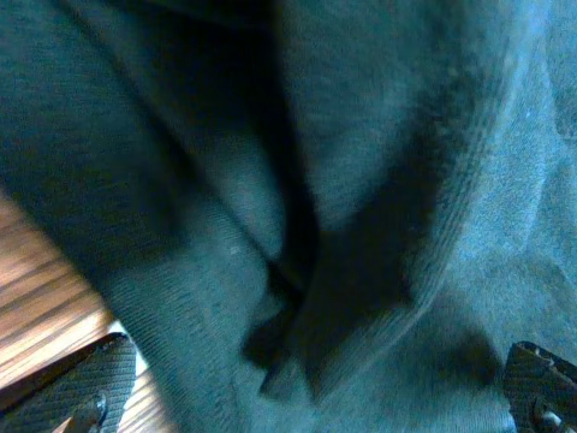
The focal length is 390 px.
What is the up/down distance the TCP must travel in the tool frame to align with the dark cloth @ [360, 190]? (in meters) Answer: Up: 0.036 metres.
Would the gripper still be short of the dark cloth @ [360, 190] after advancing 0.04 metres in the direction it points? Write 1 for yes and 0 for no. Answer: 0
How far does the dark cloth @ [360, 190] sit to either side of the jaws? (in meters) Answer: Right: 0.010 metres.
